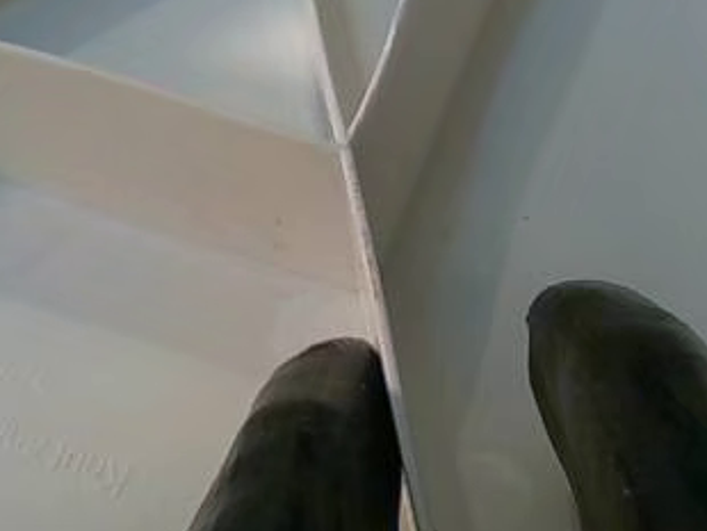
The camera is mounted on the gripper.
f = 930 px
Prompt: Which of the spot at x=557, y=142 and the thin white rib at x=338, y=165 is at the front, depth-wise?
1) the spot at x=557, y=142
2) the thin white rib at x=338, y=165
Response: 2

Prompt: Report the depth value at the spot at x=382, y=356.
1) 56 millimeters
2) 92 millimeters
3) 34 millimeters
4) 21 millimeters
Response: 2

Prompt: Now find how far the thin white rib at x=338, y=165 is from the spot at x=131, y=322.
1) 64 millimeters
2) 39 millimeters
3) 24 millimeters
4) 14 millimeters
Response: 2

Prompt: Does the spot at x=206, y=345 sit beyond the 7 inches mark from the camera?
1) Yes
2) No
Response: 2

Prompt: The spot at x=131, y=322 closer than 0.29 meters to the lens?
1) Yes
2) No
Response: 1

